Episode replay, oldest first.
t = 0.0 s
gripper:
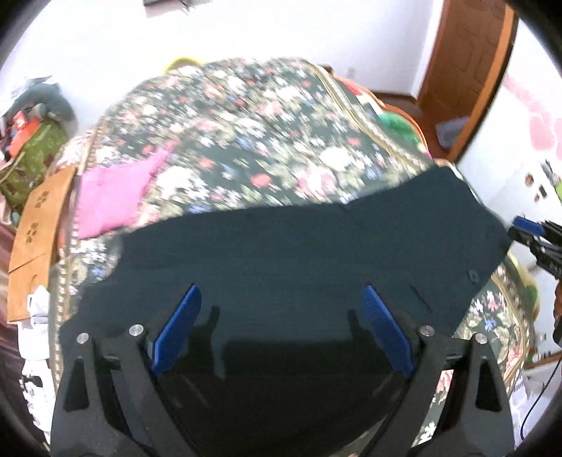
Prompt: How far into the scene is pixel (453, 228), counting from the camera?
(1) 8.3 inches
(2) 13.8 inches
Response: (1)

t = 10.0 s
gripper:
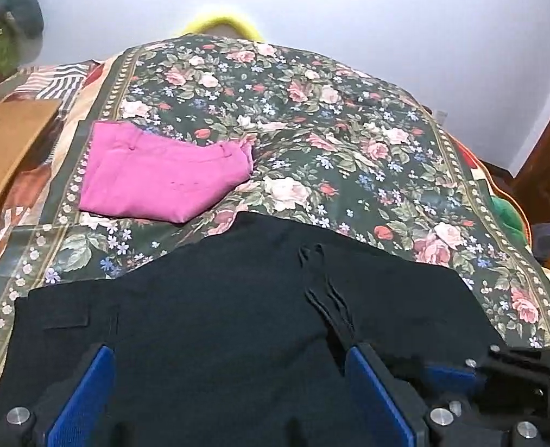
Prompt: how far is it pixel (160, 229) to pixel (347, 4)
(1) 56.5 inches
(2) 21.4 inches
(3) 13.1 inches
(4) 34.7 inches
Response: (1)

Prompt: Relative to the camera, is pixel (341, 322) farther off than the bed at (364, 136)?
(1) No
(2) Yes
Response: (1)

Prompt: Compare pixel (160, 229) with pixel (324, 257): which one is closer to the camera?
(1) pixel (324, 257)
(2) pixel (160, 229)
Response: (1)

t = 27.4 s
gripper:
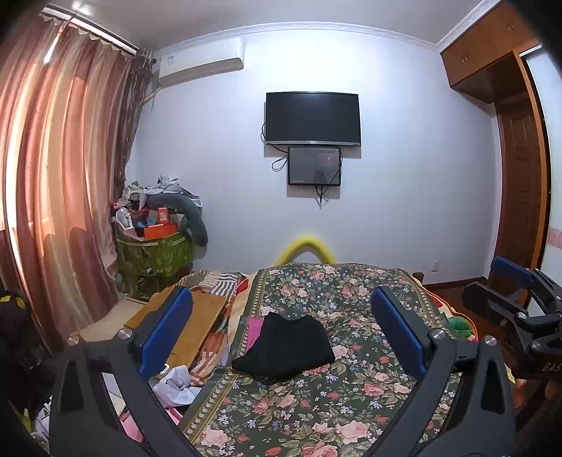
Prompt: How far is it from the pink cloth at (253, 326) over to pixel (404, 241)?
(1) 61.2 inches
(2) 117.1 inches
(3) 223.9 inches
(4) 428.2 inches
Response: (1)

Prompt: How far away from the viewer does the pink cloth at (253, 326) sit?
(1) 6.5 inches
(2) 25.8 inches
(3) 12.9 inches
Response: (2)

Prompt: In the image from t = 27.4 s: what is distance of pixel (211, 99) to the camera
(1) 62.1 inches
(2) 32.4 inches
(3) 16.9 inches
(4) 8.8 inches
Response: (1)

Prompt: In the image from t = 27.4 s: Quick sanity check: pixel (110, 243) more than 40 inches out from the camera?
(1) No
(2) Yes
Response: (2)

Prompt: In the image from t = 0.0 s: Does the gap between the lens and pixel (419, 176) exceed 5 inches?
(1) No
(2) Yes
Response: (2)

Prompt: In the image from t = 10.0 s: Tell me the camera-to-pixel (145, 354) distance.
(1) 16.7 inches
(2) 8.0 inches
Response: (2)

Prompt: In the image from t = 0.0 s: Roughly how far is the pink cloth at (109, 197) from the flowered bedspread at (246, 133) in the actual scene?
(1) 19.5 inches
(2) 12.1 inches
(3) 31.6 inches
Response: (2)

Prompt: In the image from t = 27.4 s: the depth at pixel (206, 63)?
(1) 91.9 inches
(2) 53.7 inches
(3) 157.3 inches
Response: (2)

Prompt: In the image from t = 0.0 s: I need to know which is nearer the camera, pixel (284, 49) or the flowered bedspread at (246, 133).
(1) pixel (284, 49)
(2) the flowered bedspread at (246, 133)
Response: (2)

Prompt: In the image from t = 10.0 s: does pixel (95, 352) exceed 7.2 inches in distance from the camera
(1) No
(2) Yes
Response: (1)

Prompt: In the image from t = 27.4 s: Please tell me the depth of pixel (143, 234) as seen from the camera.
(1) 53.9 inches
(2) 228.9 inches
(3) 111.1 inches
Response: (1)

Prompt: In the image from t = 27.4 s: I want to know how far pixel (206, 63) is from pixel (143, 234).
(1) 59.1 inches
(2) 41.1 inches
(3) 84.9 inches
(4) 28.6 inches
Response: (1)

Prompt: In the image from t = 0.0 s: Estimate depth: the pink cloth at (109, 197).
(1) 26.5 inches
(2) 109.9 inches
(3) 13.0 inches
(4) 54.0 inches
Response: (3)

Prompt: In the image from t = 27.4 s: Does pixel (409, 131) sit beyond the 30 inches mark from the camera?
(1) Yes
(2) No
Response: (1)

